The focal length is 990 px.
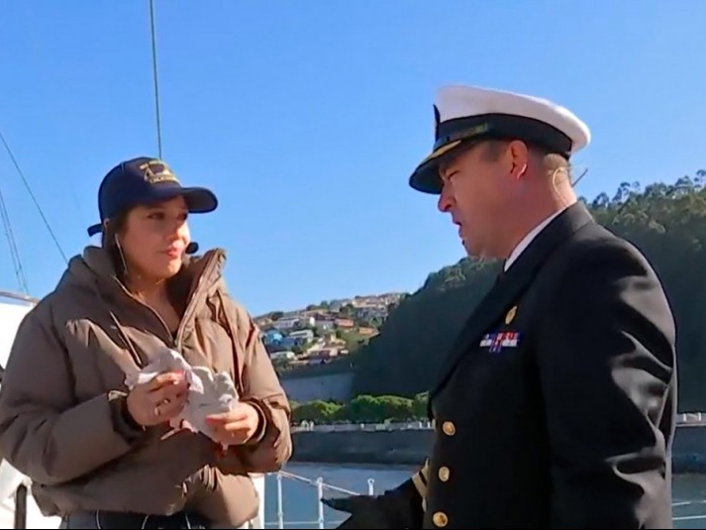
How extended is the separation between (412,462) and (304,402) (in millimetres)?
21318

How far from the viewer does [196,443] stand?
2.24m

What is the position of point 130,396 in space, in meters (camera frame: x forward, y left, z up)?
(2.05, 0.46, -0.27)

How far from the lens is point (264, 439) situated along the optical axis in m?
2.36

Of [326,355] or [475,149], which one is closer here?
[475,149]

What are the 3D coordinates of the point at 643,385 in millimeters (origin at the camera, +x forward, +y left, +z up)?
(1592, -462, -193)

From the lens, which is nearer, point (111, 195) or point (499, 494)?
point (499, 494)

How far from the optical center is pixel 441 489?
71.1 inches

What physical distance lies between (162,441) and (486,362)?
2.65 ft

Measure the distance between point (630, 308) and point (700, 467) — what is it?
115ft

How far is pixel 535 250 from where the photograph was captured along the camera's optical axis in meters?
1.87

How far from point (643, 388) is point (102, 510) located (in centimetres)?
119

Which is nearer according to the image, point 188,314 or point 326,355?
point 188,314

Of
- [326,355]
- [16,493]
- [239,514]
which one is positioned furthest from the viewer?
[326,355]

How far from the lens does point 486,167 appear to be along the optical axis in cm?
191

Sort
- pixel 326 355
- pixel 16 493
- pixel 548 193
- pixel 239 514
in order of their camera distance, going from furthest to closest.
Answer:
pixel 326 355 → pixel 239 514 → pixel 548 193 → pixel 16 493

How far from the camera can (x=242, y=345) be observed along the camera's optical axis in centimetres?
255

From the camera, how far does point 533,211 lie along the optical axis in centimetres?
190

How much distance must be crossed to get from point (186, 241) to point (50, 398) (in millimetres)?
521

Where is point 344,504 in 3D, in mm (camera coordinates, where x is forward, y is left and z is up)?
(1796, 16, -435)

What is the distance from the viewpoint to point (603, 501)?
1521 millimetres

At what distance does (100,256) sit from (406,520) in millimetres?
972

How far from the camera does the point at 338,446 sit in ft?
150
